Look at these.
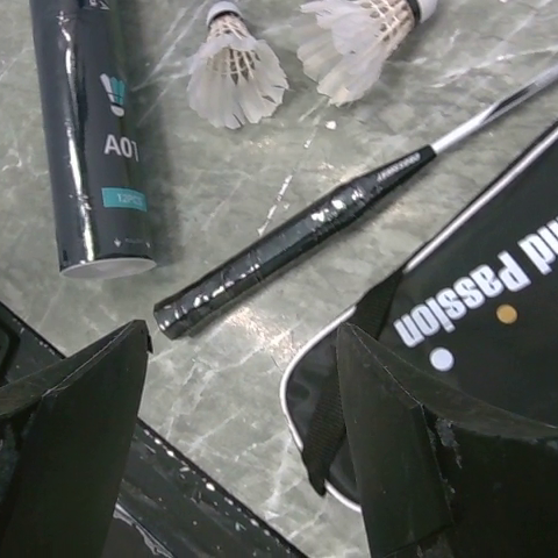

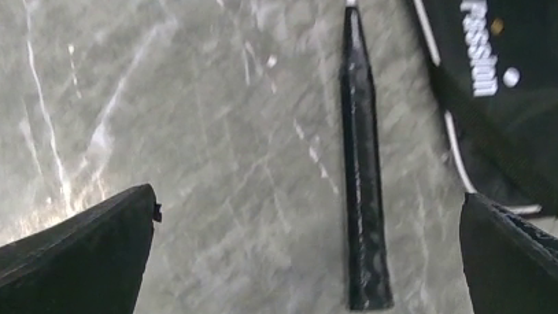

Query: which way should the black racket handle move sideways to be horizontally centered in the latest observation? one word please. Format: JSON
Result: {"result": "left"}
